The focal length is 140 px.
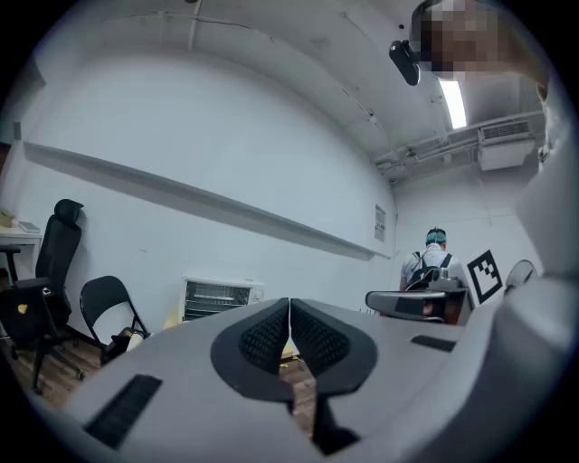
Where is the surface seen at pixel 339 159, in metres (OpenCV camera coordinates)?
(0.681, -0.953, 1.648)

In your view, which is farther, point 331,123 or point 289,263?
point 331,123

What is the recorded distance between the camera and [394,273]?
2.225 meters

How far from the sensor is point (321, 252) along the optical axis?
1.538 metres

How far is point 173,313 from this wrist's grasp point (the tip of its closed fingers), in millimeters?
908

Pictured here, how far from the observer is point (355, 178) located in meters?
1.808

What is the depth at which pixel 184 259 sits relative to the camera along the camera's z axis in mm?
850

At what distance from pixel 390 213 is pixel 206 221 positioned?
3.082 m

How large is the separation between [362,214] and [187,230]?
2.025 meters

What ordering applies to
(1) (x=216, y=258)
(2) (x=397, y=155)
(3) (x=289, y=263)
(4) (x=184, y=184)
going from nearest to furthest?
(4) (x=184, y=184) < (1) (x=216, y=258) < (3) (x=289, y=263) < (2) (x=397, y=155)

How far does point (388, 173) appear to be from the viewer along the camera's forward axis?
7.970 feet

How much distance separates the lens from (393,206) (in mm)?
2545

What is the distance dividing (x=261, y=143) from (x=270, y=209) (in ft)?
2.007

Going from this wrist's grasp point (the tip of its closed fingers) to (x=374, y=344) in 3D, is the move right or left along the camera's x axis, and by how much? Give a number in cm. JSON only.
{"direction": "right", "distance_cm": 3.0}

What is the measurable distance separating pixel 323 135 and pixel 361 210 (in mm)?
1143

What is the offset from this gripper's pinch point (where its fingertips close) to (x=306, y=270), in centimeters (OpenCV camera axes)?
(17.6, 37.4, 129.5)

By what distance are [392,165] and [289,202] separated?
245.7cm

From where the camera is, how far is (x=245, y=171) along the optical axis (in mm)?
988

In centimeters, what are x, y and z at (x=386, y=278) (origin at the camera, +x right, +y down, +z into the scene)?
(192.3, 93.6, 227.0)

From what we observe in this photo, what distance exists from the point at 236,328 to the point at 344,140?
2412 mm

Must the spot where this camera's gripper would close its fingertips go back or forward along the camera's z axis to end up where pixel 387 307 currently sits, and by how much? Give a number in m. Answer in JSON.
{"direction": "forward", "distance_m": 0.037}

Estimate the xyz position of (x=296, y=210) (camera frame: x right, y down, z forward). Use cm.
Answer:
(6.6, -18.1, 119.9)

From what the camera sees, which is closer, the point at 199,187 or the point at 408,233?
the point at 199,187

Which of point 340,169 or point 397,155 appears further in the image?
point 397,155

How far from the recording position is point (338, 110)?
152.9cm

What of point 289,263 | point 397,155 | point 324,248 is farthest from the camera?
point 397,155

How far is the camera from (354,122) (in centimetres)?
164.1
